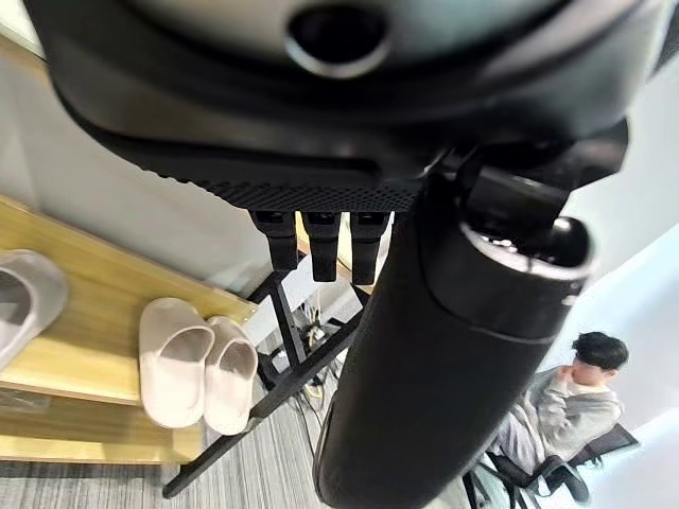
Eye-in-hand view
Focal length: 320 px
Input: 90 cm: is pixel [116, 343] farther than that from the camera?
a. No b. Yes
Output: a
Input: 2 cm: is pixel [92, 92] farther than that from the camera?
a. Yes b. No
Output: a
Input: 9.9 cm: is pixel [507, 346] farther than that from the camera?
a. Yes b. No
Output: b
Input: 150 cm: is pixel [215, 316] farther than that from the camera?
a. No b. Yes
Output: a
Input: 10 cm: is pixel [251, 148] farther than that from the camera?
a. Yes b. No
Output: b
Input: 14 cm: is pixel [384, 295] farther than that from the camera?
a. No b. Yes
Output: a
